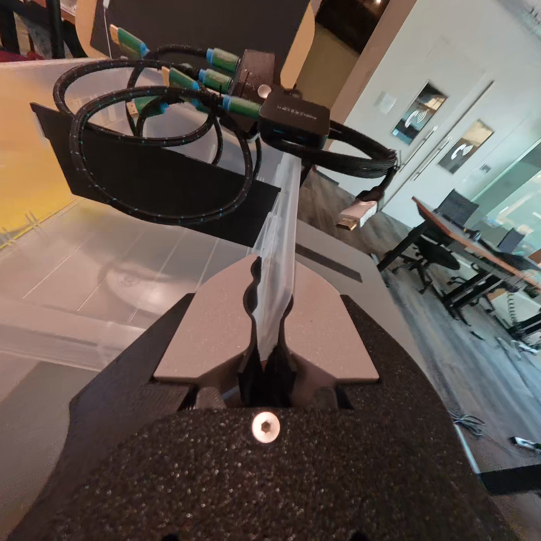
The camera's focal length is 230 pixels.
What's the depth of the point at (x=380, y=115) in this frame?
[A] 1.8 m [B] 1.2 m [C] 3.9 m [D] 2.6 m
C
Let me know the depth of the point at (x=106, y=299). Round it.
0.2 m
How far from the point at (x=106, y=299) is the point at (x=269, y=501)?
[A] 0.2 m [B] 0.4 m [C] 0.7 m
A
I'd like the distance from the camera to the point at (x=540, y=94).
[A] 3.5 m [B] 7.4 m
A
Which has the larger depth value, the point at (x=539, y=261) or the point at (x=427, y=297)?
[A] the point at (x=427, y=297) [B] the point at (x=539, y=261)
B
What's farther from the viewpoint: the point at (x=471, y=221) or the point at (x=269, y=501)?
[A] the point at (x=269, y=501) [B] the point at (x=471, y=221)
B
